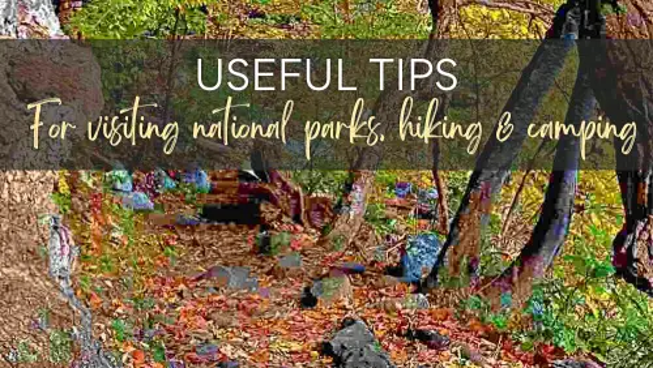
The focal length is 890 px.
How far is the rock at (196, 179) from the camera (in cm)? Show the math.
Edge pixels: (182, 180), (210, 180)
Actual size ≈ 27.1 cm
Size in the image = 210 − 182 = 28 px
Depth = focal length × actual size ÷ size in the image = 890 × 27.1 ÷ 28 = 861.4 cm
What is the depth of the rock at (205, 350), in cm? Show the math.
Edge pixels: (195, 349), (218, 349)
Actual size ≈ 12.5 cm
Size in the image = 218 − 195 = 23 px
Depth = focal length × actual size ÷ size in the image = 890 × 12.5 ÷ 23 = 483.7 cm
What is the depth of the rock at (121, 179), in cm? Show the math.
Edge pixels: (107, 179), (132, 179)
Actual size ≈ 18.8 cm
Size in the image = 132 − 107 = 25 px
Depth = focal length × actual size ÷ size in the image = 890 × 18.8 ÷ 25 = 669.3 cm
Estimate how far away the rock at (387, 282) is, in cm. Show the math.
Edge pixels: (374, 282), (400, 280)
Actual size ≈ 19.0 cm
Size in the image = √((400 − 374)² + (282 − 280)²) = 26 px
Depth = focal length × actual size ÷ size in the image = 890 × 19.0 ÷ 26 = 650.4 cm
